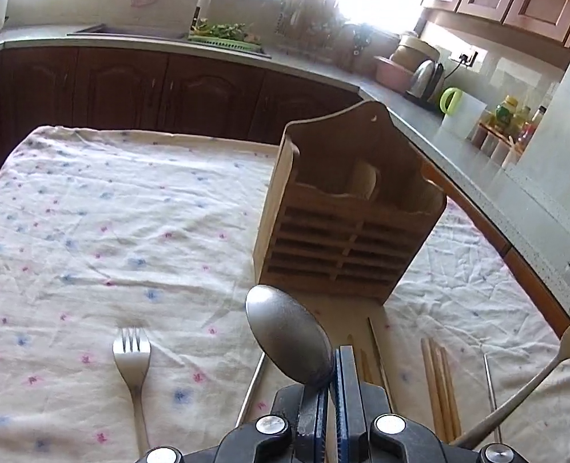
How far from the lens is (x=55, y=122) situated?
111.4cm

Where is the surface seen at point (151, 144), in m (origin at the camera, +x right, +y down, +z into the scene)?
(-0.207, -0.135, 0.507)

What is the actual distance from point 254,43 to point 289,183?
1347 millimetres

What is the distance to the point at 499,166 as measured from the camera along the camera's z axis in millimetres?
971

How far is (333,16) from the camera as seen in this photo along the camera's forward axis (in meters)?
1.396

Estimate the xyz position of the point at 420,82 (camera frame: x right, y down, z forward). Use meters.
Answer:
(0.564, -0.660, 1.356)

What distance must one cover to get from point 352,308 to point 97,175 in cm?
35.2

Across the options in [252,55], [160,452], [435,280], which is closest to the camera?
[160,452]

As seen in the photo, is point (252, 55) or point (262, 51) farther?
point (262, 51)

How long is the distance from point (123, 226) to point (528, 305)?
1.839ft

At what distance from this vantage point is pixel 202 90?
1.192 metres

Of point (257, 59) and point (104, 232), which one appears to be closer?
point (104, 232)

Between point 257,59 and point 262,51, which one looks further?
point 262,51

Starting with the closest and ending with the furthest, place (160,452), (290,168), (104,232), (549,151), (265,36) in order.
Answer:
(160,452) < (290,168) < (104,232) < (549,151) < (265,36)

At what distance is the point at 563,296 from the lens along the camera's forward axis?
1.407 ft

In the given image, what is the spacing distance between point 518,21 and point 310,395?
4.166 ft

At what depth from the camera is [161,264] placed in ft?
1.049

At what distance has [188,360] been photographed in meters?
0.248

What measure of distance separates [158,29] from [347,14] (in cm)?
89.6

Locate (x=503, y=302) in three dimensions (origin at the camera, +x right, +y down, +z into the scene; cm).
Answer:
(31.3, 9.7, 43.1)

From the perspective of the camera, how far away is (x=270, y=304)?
4.01 inches

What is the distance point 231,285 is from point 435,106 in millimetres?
1438

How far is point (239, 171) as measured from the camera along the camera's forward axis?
506 mm
